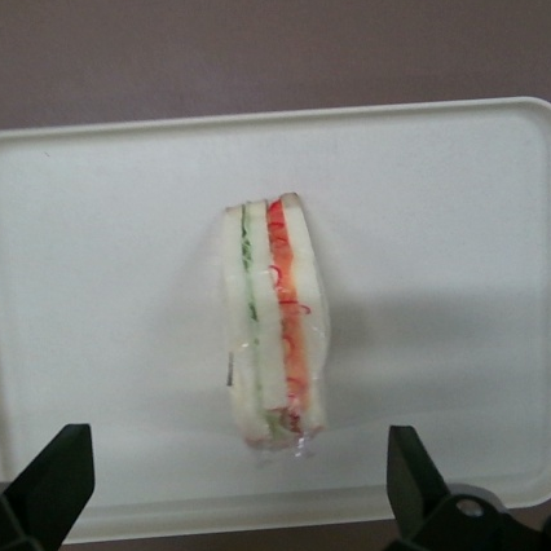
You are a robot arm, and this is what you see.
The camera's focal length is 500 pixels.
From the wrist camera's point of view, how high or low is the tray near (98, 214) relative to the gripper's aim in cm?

Up by 6.3 cm

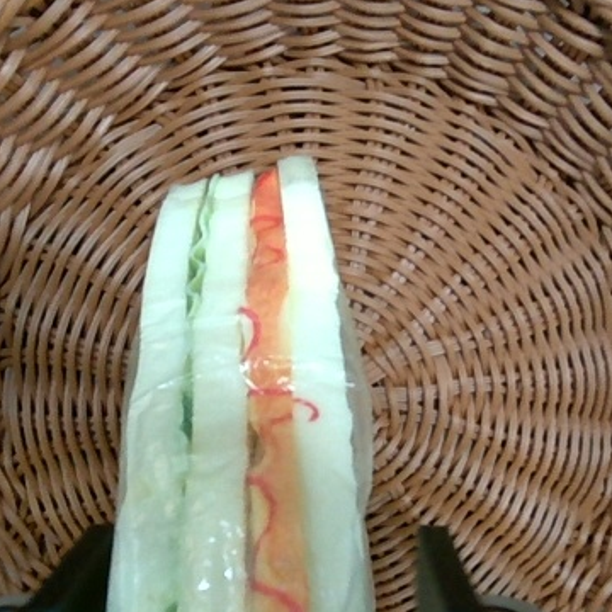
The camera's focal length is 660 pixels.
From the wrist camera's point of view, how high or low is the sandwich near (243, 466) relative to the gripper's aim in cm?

Up by 3.1 cm

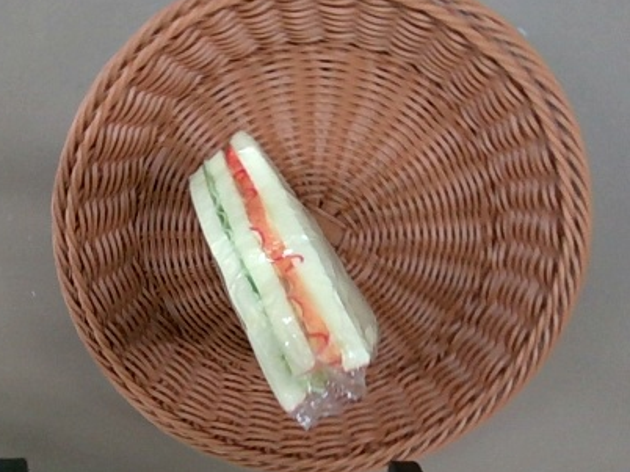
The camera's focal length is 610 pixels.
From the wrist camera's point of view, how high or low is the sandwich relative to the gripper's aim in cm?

Up by 3.3 cm

